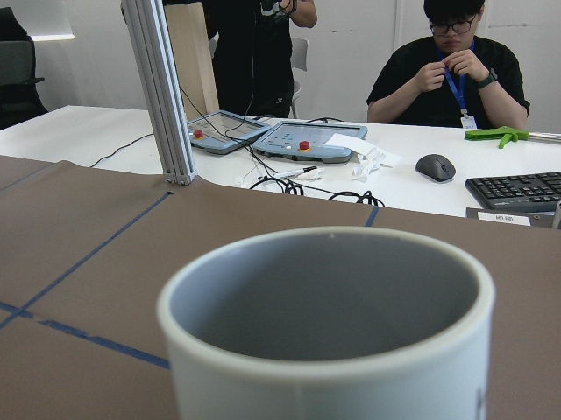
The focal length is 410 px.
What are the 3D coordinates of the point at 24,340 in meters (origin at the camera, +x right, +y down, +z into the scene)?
(-0.319, 0.164, 0.501)

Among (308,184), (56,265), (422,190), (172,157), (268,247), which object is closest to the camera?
(268,247)

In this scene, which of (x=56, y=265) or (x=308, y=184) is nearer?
(x=56, y=265)

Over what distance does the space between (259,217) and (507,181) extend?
23.06 inches

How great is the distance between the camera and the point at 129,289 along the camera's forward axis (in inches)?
22.39

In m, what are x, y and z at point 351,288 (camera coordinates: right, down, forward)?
(0.021, 0.025, 0.125)

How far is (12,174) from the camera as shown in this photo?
38.10 inches

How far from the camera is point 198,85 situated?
143.5cm

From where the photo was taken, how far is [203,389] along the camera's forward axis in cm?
7.9

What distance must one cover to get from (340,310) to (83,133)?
1604 mm

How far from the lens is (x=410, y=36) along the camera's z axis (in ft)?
7.469

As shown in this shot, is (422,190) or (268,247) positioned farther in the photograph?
(422,190)

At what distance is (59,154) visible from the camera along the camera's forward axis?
4.404 feet

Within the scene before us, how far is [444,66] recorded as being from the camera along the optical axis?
134.7 cm

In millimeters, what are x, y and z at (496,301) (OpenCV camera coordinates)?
(260, 113, 491)

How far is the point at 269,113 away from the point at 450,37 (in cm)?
73.4

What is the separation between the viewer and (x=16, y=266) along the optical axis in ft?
2.101

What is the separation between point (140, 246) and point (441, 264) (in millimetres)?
618

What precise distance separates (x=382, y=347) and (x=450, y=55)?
1.432 metres

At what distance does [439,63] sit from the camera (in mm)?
1348

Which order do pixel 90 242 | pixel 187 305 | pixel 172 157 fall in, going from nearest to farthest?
pixel 187 305 → pixel 90 242 → pixel 172 157

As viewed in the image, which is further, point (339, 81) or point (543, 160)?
point (339, 81)

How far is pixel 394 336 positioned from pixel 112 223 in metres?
0.700
